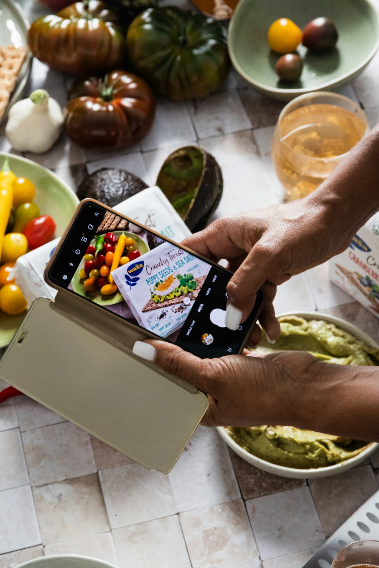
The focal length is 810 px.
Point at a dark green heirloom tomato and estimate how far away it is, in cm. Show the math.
Pixel: (178, 52)
Edge pixels: (129, 27), (226, 77)
Size in the image = √((226 − 129)² + (77 − 27)²) = 109 px
Actual size ≈ 10.4 cm
Depth = focal length × actual size / size in the image = 810 × 10.4 / 109 = 77.3 cm
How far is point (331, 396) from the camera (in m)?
0.58
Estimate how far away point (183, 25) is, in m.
0.78
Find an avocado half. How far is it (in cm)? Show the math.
Pixel: (191, 184)
Edge pixels: (184, 147), (200, 229)
Size in the image = √((200 − 184)² + (229 − 147)²) = 84 px
Actual size ≈ 7.5 cm
Depth = focal length × actual size / size in the image = 810 × 7.5 / 84 = 72.3 cm
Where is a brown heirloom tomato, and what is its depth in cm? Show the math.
Pixel: (109, 111)
Edge pixels: (64, 120), (154, 100)
Size in the image = √((154 − 64)² + (120 − 100)²) = 92 px
Actual size ≈ 8.6 cm
Depth = focal length × actual size / size in the image = 810 × 8.6 / 92 = 75.7 cm
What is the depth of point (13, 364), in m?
0.58
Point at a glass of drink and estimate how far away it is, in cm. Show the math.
Pixel: (314, 139)
Edge pixels: (284, 199), (345, 97)
Size in the image = √((345 − 284)² + (199 − 97)²) = 119 px
Actual size ≈ 10.7 cm
Depth = focal length × actual size / size in the image = 810 × 10.7 / 119 = 72.8 cm
